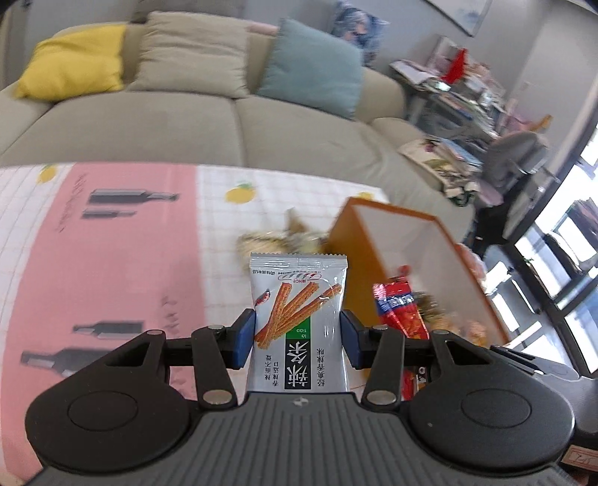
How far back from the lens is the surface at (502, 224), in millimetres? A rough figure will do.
1119 mm
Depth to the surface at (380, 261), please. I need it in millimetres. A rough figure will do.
339 mm
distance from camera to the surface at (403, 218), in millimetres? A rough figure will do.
481 mm
